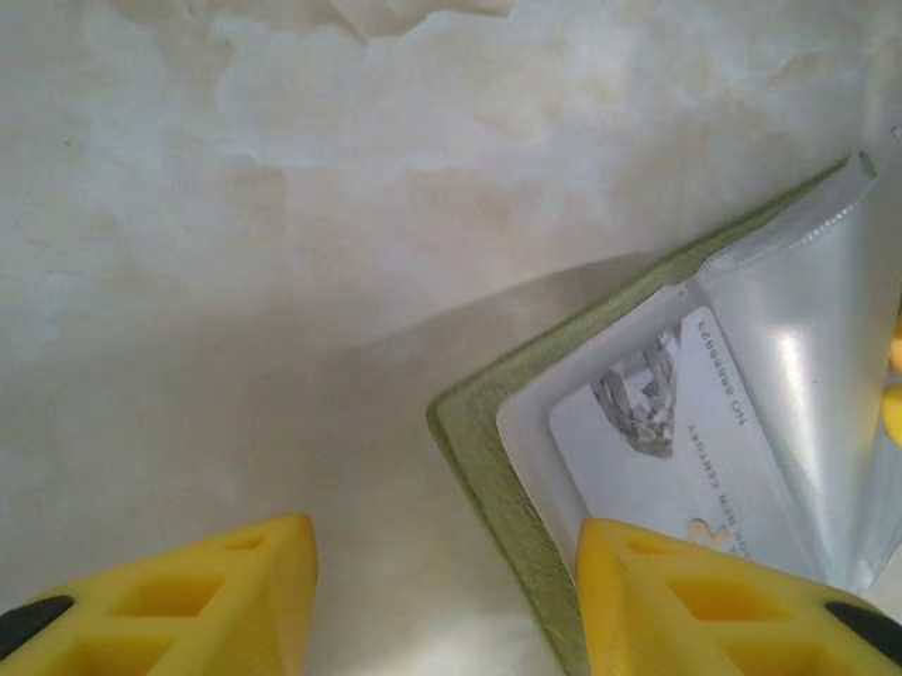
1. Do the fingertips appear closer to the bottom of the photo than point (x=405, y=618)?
no
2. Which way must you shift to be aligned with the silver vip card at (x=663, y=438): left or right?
right
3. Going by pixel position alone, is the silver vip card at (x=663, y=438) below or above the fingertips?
above
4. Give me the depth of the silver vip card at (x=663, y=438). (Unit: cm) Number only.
12.2
